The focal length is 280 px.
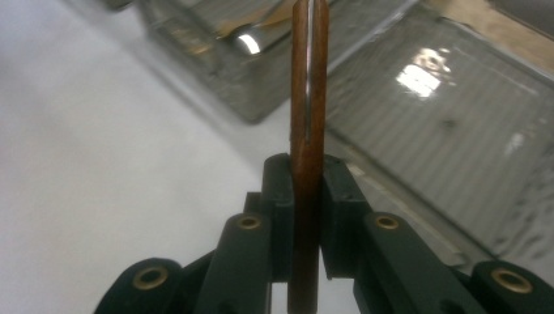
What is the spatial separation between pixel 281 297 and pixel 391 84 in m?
0.204

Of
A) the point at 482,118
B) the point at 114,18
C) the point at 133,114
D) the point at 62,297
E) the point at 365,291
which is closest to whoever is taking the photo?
the point at 365,291

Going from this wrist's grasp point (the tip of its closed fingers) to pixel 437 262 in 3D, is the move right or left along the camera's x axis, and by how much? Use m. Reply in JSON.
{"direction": "right", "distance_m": 0.023}

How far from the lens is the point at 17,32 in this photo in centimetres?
26.2

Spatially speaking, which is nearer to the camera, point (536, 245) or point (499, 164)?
point (536, 245)

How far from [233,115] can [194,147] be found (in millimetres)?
41

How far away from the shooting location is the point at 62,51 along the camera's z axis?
25.5 centimetres

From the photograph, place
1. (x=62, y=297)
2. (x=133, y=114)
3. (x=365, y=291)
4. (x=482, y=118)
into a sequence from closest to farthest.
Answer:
(x=365, y=291)
(x=62, y=297)
(x=133, y=114)
(x=482, y=118)

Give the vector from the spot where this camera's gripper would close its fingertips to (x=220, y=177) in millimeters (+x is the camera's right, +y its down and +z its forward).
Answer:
(-51, 6, 100)

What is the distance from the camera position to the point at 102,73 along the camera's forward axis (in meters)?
0.247

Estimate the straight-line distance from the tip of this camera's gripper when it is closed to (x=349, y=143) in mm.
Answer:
131

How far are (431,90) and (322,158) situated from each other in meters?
0.226

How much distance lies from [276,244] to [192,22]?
0.519ft

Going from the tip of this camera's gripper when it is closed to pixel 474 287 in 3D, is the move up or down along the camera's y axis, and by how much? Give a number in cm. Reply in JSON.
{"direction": "down", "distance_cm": 1.7}

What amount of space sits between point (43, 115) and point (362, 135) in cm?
25.8

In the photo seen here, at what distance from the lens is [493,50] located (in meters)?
0.290

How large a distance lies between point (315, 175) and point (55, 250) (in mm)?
190

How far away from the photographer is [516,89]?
0.884 feet

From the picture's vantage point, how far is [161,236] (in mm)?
191

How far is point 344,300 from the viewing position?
18.1cm

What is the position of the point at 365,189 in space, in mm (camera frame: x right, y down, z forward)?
(68, 23, 214)

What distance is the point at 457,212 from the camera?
8.35 inches

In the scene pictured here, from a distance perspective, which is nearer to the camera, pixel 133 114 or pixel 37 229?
pixel 37 229

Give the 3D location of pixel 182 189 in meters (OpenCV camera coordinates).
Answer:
(-0.068, 0.022, 0.206)

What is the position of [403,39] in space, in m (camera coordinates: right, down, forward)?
(0.129, -0.120, 0.286)

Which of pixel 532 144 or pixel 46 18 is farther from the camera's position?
pixel 46 18

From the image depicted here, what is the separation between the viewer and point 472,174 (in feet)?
0.743
